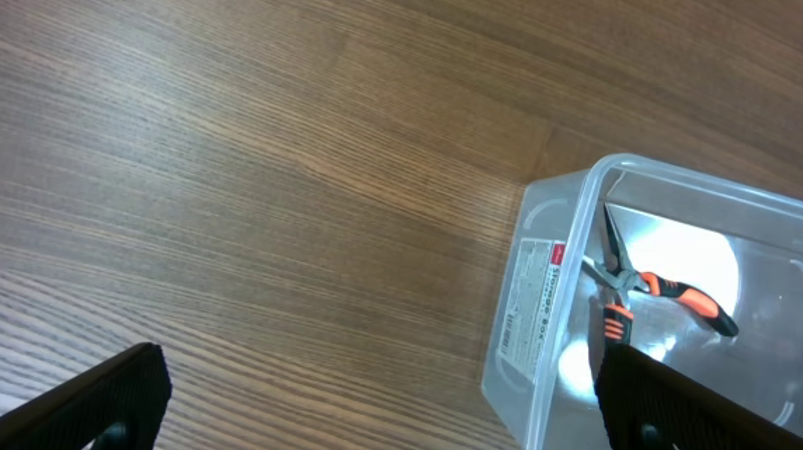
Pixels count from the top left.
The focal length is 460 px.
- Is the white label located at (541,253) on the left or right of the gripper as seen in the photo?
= right
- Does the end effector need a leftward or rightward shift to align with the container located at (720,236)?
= right
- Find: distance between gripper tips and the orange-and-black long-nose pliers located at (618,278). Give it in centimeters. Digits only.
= 29.6
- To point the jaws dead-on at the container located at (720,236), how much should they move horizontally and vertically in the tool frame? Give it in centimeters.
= 27.0 right, then 11.1 down
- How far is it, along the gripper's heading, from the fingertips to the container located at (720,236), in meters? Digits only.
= 0.246
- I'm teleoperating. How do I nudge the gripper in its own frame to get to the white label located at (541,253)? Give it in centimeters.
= 9.4 right, then 7.5 down, then 16.5 forward
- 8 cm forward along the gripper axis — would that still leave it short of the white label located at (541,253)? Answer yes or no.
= yes
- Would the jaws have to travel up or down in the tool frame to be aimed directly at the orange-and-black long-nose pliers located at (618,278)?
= down
